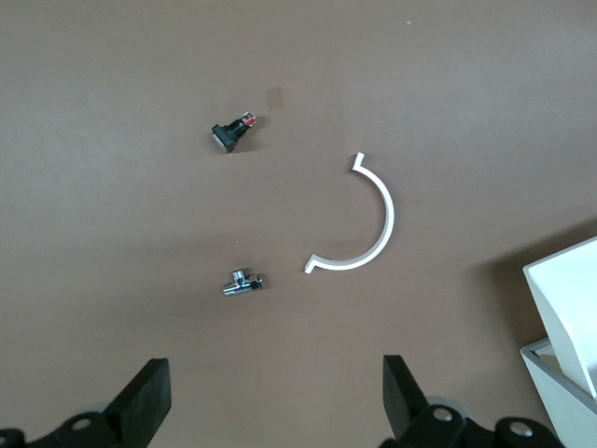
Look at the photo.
Question: Not the pixel distance, the real one: how far is the surface at [181, 36] from the surface at [418, 194]?
Answer: about 414mm

Question: Camera-to-surface at [431, 368] range?
Answer: about 581mm

Question: I want to know how far the surface at [108, 222] is from the camera.
Answer: about 563mm

Question: Quick sanity check: the surface at [418, 194] more than 700mm out from the camera? Yes or no?
Answer: no

Question: How far is the surface at [34, 209] from where the picture was taken?
Answer: about 564mm

Question: Camera-to-surface at [18, 72] range?
Answer: about 532mm

Question: The surface at [18, 72] to the surface at [95, 100], how far?
Answer: about 120mm

Question: what's the real distance the surface at [108, 222] to the surface at [34, 209]
Answer: about 121mm

